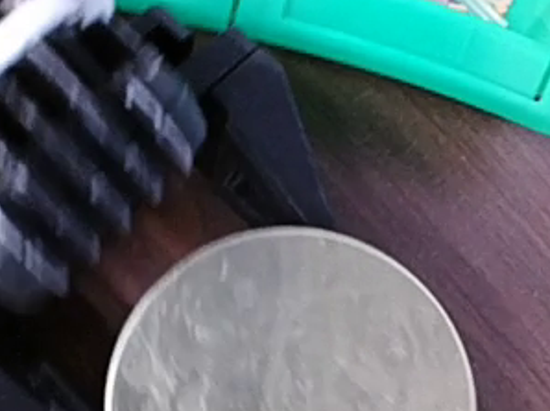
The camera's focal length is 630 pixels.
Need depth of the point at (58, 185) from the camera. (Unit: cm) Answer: 11.5 centimeters
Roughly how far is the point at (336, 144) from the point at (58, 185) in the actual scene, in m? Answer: 0.130 meters
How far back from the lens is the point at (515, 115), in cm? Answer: 19.9 centimeters
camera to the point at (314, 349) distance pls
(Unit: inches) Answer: 5.2 inches
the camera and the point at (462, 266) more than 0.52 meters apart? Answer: no
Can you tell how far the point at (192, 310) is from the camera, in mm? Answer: 134 millimeters
